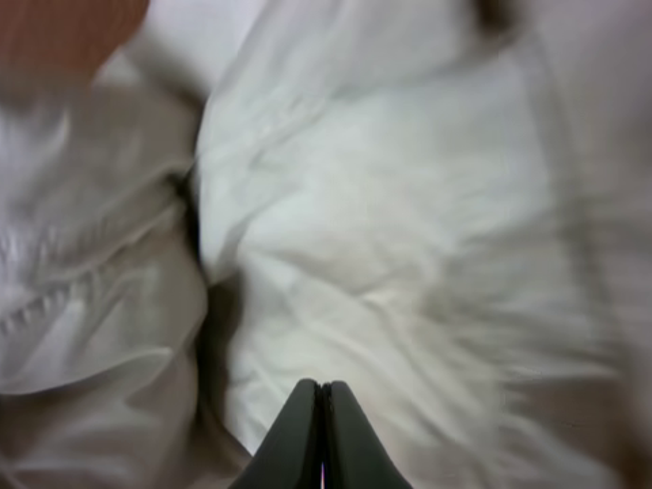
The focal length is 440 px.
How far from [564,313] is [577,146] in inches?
1.87

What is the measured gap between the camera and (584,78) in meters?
0.104

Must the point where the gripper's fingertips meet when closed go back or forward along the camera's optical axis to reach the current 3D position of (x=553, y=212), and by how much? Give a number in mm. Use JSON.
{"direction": "forward", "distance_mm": 22}

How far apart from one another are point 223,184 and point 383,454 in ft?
0.528

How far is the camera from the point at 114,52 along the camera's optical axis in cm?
24.1

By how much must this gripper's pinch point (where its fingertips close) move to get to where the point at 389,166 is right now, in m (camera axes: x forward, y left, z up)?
(0.054, -0.023, 0.061)

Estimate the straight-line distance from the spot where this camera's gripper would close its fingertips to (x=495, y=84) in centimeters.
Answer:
9.2

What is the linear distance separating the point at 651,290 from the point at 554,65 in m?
0.060

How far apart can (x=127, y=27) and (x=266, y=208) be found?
0.422 ft

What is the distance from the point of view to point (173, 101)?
224mm

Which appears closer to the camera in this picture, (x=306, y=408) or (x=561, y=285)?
(x=306, y=408)

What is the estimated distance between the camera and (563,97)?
10.6 cm

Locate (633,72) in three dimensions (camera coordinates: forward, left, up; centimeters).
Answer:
(9.8, -6.8, 3.8)

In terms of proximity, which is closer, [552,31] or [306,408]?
[306,408]

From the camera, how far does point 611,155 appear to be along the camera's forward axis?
0.105 m

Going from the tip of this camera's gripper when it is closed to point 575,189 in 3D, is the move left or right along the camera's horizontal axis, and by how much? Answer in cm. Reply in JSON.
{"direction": "right", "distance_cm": 6.4}

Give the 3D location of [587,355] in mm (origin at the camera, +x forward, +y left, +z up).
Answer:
(125, -74, -31)

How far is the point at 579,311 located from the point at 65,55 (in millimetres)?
324

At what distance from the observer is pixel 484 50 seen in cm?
11.5

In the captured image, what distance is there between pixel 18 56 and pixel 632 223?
1.379 feet

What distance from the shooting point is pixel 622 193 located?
0.344 ft

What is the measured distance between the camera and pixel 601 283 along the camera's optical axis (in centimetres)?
11.5

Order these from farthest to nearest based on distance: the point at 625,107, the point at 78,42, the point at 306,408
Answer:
1. the point at 78,42
2. the point at 625,107
3. the point at 306,408

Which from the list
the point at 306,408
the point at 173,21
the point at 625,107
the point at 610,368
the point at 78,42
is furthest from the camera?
the point at 78,42

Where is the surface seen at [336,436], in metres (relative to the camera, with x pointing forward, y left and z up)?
(0.067, -0.002, -0.029)

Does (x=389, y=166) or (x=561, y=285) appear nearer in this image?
(x=561, y=285)

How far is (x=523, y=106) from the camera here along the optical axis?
11.3 centimetres
